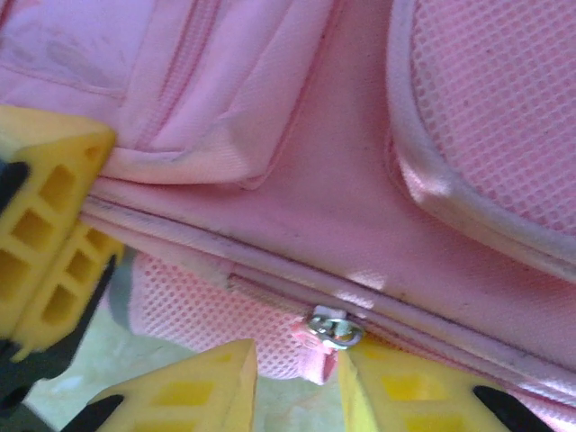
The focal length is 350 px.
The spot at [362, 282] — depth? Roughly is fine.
82 millimetres.
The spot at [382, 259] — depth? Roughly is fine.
83 millimetres.
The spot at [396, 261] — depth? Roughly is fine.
83 millimetres.
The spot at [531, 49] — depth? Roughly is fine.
73 millimetres.
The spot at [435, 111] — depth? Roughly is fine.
74 millimetres.
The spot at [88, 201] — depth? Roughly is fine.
89 millimetres.
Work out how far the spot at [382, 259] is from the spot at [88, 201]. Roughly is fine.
75 millimetres.
